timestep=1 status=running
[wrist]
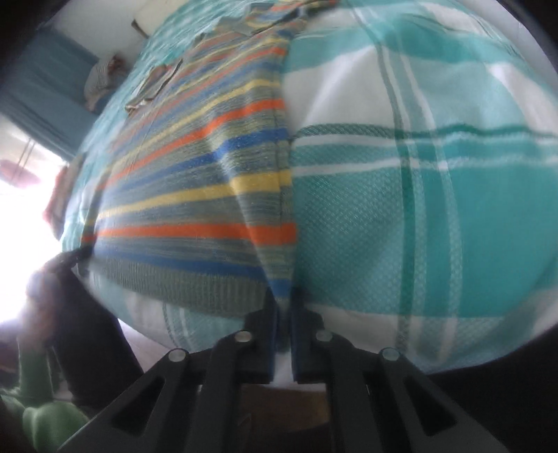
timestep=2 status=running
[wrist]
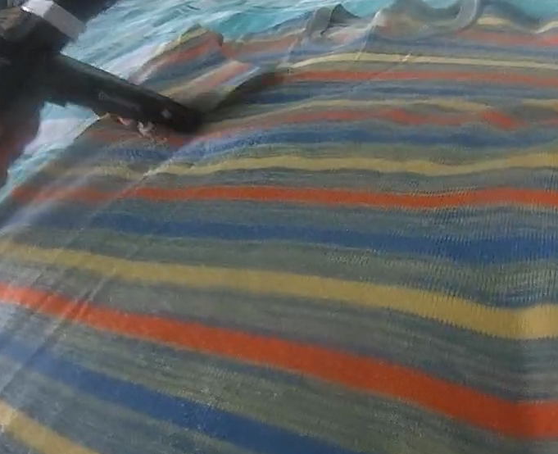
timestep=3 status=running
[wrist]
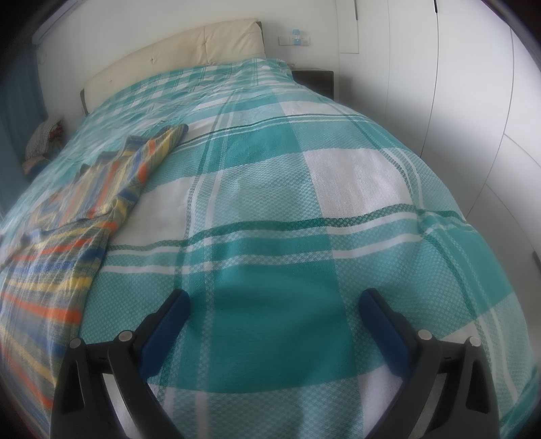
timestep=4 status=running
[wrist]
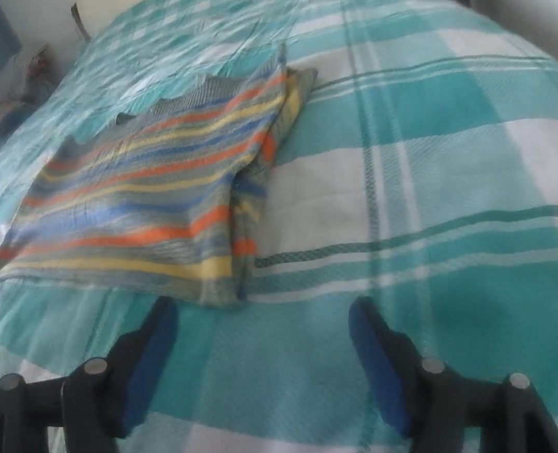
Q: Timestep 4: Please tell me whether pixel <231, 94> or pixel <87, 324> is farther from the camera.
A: pixel <231, 94>
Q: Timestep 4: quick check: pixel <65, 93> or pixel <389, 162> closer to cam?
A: pixel <389, 162>
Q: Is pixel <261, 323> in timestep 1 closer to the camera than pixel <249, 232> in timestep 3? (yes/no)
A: yes
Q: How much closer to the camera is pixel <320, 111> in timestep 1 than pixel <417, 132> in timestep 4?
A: 68 mm
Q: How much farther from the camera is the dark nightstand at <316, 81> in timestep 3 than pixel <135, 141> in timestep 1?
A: 929 mm
